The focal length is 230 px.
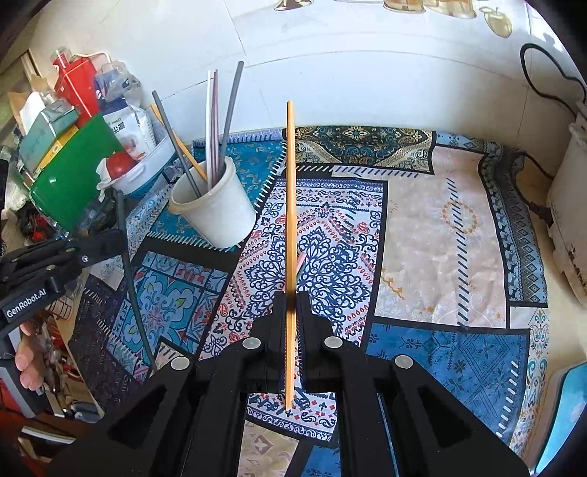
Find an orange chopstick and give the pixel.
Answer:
(290,205)

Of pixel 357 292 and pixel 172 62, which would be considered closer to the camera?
pixel 357 292

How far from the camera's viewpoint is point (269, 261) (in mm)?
277

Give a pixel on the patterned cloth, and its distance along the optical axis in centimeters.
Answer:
(440,227), 23.6 centimeters

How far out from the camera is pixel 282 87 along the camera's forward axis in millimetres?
307

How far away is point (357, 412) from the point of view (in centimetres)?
4.6

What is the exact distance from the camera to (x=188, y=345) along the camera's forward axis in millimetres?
239

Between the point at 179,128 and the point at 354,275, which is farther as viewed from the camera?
the point at 179,128

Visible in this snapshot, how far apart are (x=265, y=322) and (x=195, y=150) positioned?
0.502m

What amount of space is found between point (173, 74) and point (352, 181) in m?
0.405

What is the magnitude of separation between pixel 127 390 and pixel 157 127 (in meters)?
0.520

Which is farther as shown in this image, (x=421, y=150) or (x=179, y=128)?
(x=179, y=128)

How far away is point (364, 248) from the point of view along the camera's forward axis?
0.823ft

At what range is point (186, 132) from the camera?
1.476 ft

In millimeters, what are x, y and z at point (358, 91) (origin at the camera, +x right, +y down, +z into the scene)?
(107, -225, 271)

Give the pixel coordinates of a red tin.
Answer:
(78, 88)

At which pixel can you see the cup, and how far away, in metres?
[215, 212], 0.249 metres

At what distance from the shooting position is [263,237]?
0.299 metres

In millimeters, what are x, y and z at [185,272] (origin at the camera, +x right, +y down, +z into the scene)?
(-146, 44, 303)

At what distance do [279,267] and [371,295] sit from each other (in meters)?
0.112

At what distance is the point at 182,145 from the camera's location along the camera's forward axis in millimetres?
265
